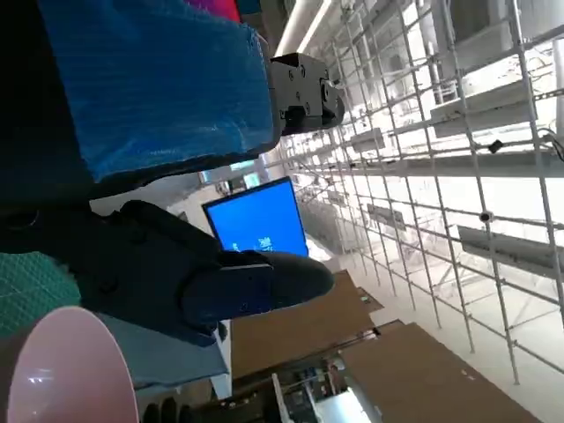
### depth check: pixel <416, 393> vs pixel <347, 315>, which is farther
pixel <347, 315>

### Pixel <448, 270> or pixel <548, 107>: which one is farther away from the camera?
pixel <448, 270>

### In the actual world, pixel <457, 337> is how far from pixel <448, 270>, in cm?
approx. 74cm

### Report the point-to-point distance between pixel <364, 385> and pixel <548, 107>. Measure in cm.
approx. 261cm

### Give me the depth of pixel <457, 337>. Measure in cm.
approx. 381cm

### Not the pixel distance, the real one: how far is pixel <458, 25> from pixel <347, 315>, in cm?
approx. 305cm

### Estimate how far from the lens pixel <364, 385> is. Measure in cm.
approx. 309cm

### Tell me if pixel <458, 25> is nearer to the camera than 550cm. True or false?
true

